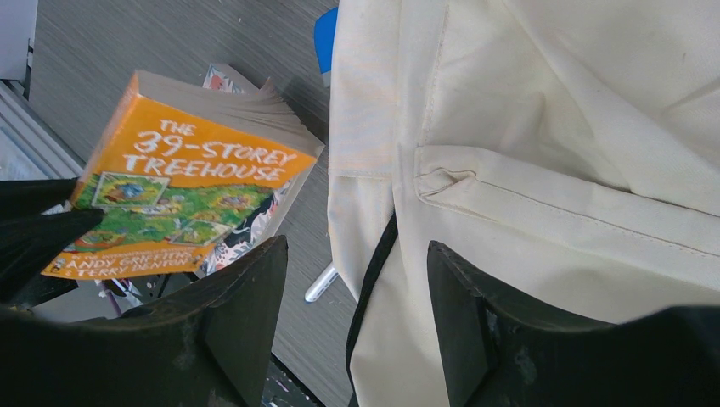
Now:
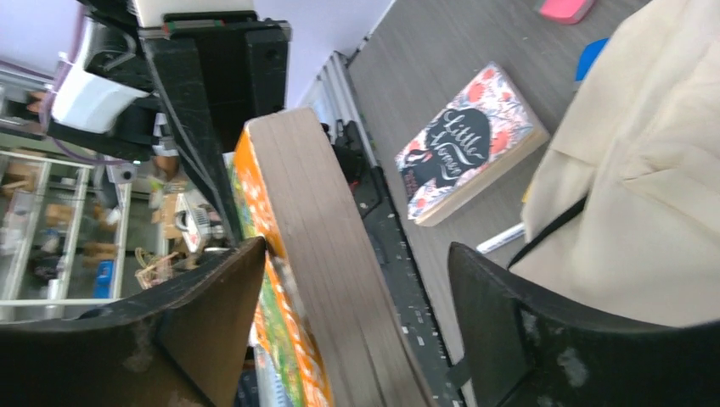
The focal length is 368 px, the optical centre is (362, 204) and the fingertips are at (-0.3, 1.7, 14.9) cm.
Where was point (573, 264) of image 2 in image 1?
[415, 317]
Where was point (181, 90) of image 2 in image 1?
out of view
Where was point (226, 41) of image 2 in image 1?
out of view
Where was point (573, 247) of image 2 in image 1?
[406, 290]
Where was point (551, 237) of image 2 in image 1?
[379, 283]
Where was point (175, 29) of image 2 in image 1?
out of view
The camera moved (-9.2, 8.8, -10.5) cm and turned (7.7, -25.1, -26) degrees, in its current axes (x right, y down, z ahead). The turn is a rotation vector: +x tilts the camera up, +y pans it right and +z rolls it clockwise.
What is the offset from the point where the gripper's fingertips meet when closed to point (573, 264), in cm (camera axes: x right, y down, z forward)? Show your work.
In image 1: (415, 317)
Lens distortion: small
Without the rotation = (415, 317) rotated by (-7.7, 25.1, 26) degrees = (521, 450)
Parallax in y = 450 - 264 = 186 px
Pixels from centre = 450 - 204 = 246 px
Depth = (focal length · move down - pixels from centre · move ahead) / parallax = (368 · 8.8 - 246 · (-10.5)) / 186 = (3238.4 - (-2583)) / 186 = 5821.4 / 186 = 31.3 cm
Right of the camera ≈ 18.1 cm
Down from the camera ≈ 5.2 cm
Offset = (right, down, depth) - fingertips = (18.1, 5.2, 31.3) - (-0.3, 1.7, 14.9) = (18.4, 3.5, 16.4) cm
Is that point where the fingertips would close? no
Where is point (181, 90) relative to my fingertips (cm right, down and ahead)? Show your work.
In image 1: out of view, so can't triangulate
Depth by eye ≈ 18.9 cm
Right of the camera = (x - centre x) · depth / focal length = (181 - 362) · 18.9 / 368 = -9.3 cm
Down from the camera = (y - centre y) · depth / focal length = (90 - 204) · 18.9 / 368 = -5.9 cm
Offset = (right, down, depth) - fingertips = (-9.3, -5.9, 18.9) - (-0.3, 1.7, 14.9) = (-9.0, -7.6, 4.0) cm
Is that point where the fingertips would close? no
